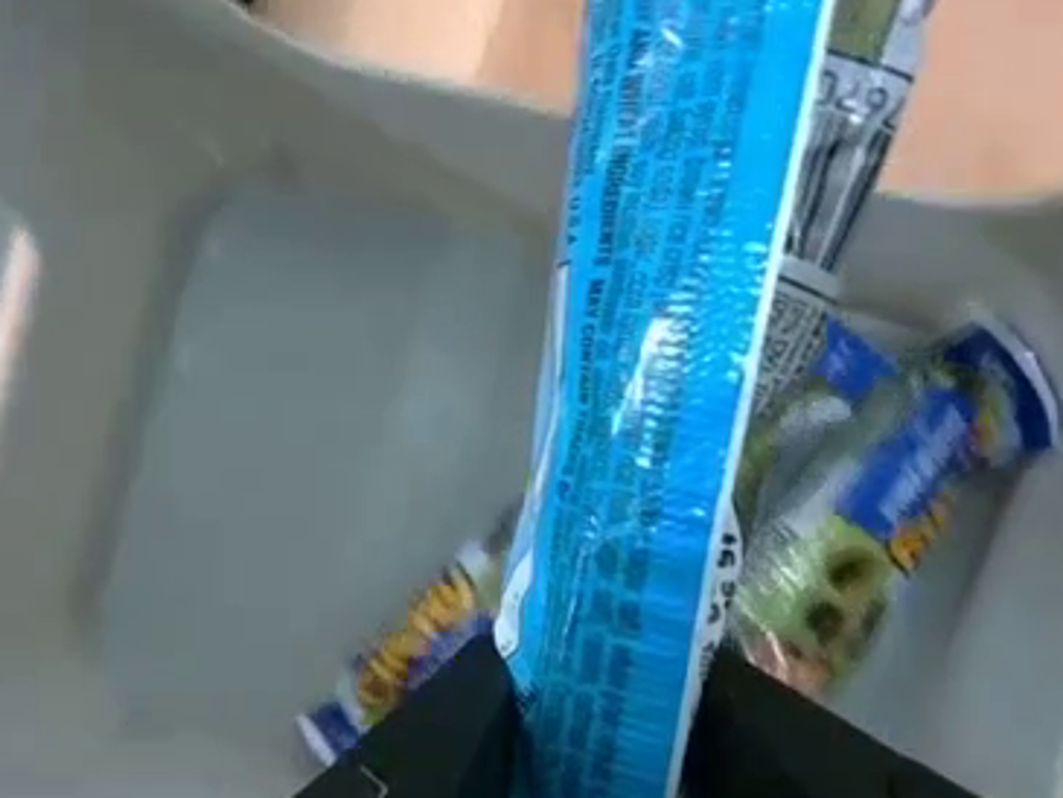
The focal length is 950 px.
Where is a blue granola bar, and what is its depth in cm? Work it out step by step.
Pixel: (653, 417)
Endpoints: (538, 460), (730, 495)
Size in pixels = √((730 - 538)² + (495 - 460)²) = 195 px
True size ≈ 1.7 cm
Distance from the camera = focal length × true size / size in pixels = 950 × 1.7 / 195 = 8.3 cm
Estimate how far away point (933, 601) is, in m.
0.190
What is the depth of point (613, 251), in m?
0.076
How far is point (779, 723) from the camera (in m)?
0.081
